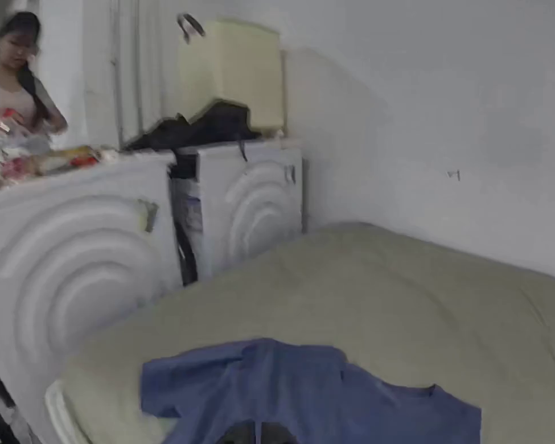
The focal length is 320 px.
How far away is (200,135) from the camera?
3.169ft

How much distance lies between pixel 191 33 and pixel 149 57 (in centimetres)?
59.3

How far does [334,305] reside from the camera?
66.4 centimetres

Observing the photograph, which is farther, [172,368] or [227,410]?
[172,368]

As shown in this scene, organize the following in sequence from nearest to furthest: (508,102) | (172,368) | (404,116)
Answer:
(172,368), (508,102), (404,116)

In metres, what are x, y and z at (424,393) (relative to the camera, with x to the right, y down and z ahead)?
(0.230, 0.248, 0.409)

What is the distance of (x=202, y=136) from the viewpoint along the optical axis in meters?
0.97

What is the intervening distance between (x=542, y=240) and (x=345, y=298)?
83.5cm

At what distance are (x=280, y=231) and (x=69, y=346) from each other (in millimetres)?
856

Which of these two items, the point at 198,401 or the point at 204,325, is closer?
the point at 198,401

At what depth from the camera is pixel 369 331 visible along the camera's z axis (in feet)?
1.88

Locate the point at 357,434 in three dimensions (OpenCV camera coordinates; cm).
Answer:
(11.0, 27.1, 34.9)

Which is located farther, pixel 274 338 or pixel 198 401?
pixel 274 338

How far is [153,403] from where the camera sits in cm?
39.4

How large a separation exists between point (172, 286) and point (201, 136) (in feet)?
1.51

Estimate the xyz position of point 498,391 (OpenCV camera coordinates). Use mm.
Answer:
(366, 250, 392)

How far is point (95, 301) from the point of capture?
2.158 ft

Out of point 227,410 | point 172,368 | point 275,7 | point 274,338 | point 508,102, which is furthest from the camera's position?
point 275,7

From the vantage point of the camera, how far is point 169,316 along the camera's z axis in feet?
2.06

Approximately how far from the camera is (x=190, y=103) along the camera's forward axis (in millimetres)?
1194

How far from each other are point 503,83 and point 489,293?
73.7 cm

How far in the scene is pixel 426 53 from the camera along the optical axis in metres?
1.04

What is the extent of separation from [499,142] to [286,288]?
2.985 ft
